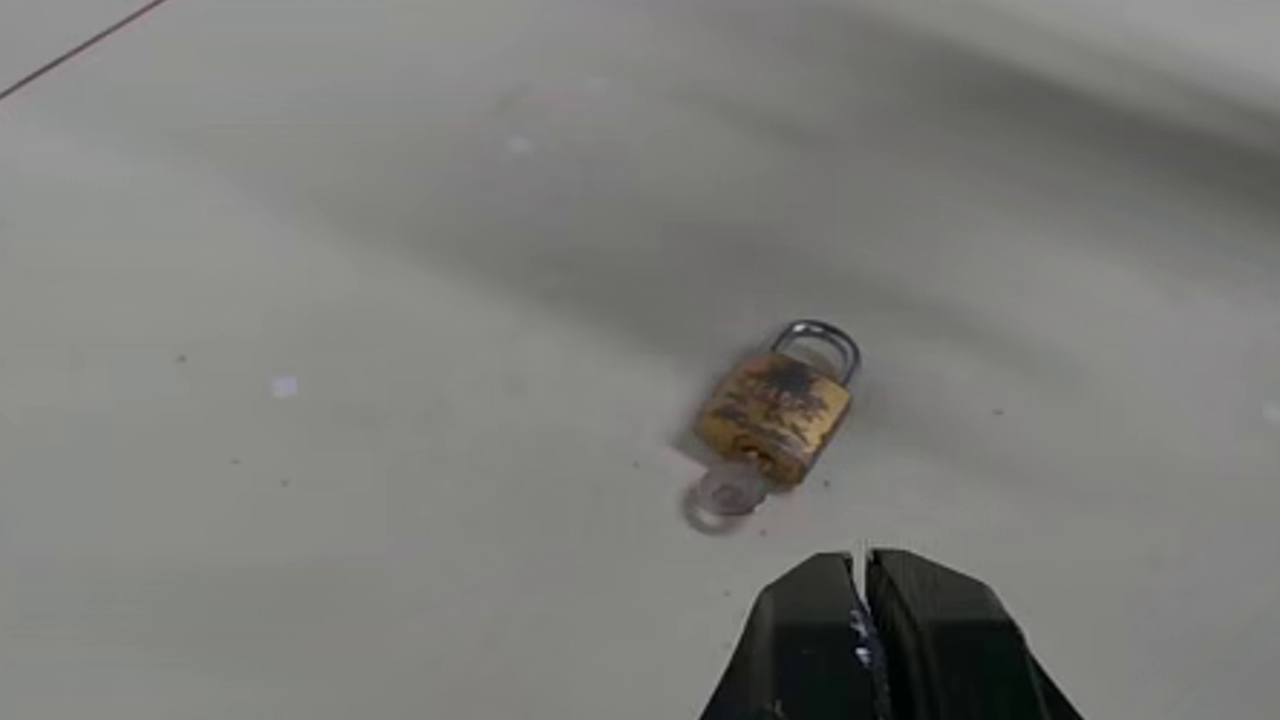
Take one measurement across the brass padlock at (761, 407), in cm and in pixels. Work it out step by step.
True size: about 2.4 cm
Opposite edges: (721, 381), (822, 448)
Size in the image = sqrt((822 - 721)^2 + (448 - 381)^2) = 121 px
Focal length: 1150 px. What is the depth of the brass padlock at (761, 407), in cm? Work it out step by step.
Depth = focal length * true size / size in the image = 1150 * 2.4 / 121 = 22.8 cm
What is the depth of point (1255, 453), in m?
0.242
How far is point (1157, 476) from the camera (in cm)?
23.1
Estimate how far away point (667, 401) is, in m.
0.219
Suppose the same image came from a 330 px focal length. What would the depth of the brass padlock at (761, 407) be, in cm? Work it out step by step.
Depth = focal length * true size / size in the image = 330 * 2.4 / 121 = 6.5 cm
